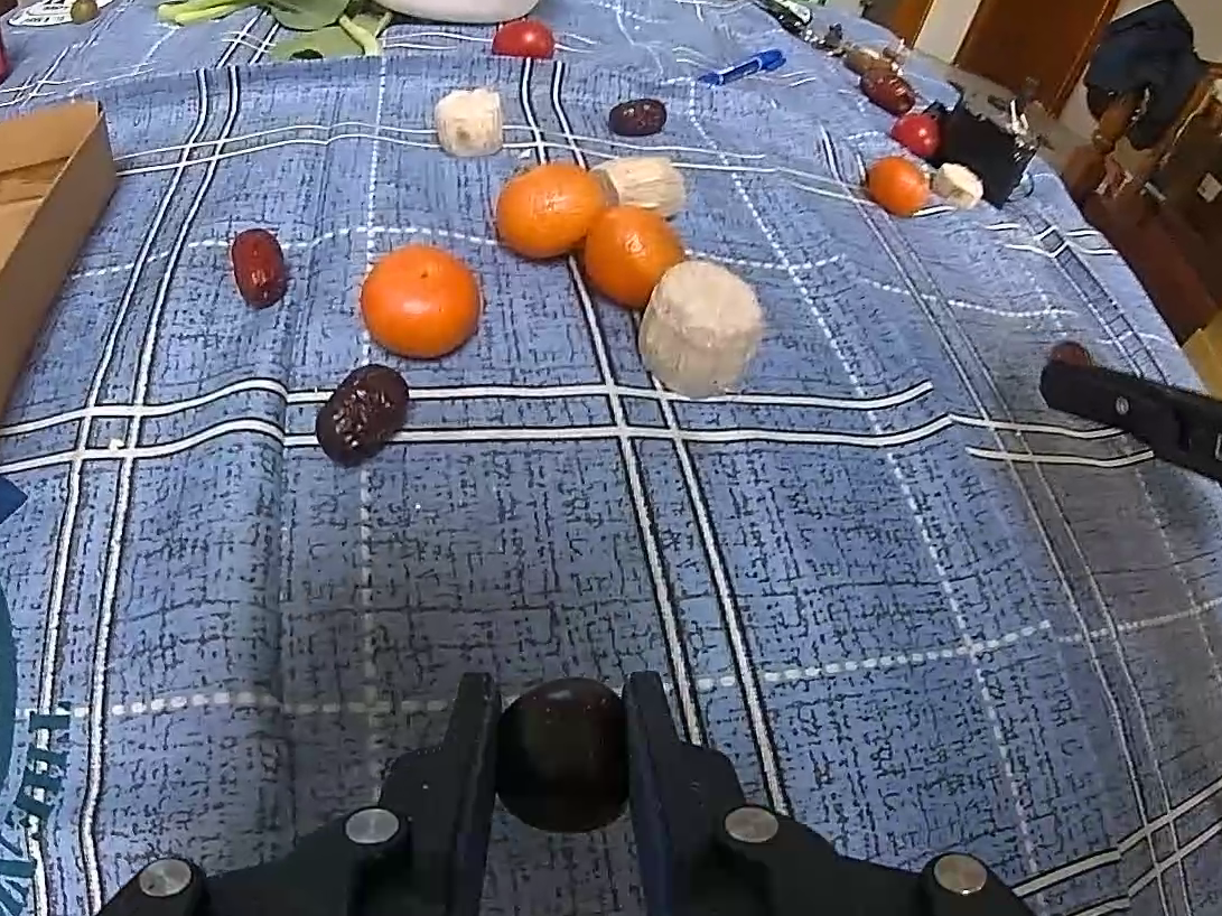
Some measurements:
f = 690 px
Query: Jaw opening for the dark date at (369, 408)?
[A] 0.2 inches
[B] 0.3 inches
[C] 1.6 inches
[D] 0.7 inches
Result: [D]
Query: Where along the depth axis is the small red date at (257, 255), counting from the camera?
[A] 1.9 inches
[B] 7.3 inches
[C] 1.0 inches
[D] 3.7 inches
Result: [B]
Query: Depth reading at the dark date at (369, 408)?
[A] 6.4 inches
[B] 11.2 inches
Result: [A]
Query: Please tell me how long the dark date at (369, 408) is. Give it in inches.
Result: 1.1 inches
